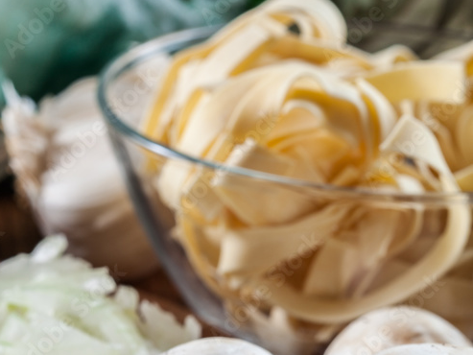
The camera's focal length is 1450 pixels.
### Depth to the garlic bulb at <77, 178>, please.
It's about 47.0 cm away.

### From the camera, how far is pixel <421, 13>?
48.8 cm or so.

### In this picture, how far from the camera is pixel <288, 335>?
It's about 40.2 cm away.

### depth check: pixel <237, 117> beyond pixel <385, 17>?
no

